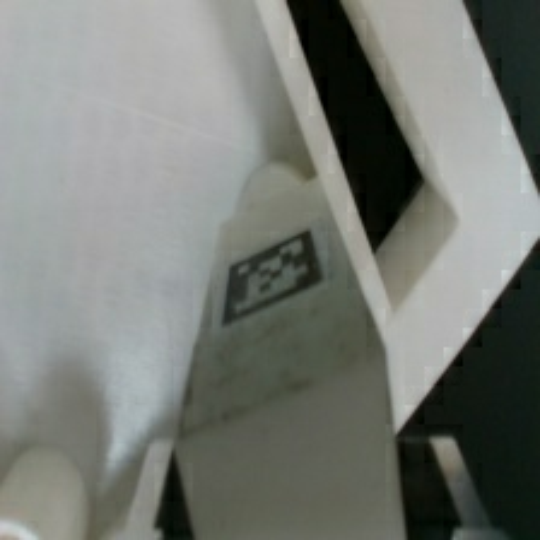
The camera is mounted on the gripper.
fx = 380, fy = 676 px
### Depth to the point at (239, 75), please.
1) 7.0 cm
2) 13.3 cm
2

### distance camera the point at (406, 263)
1) 18.1 cm
2) 12.6 cm
3) 8.8 cm
4) 6.1 cm
2

### How far away from the viewer does the point at (254, 150) sit?
1) 24.6 cm
2) 43.8 cm
3) 13.8 cm
3

### Give me the depth of the point at (478, 121).
1) 6.7 cm
2) 30.1 cm
3) 18.2 cm
4) 11.0 cm
4

### Need depth of the point at (247, 66) from the camera.
1) 13.2 cm
2) 2.9 cm
3) 7.9 cm
4) 4.8 cm
1

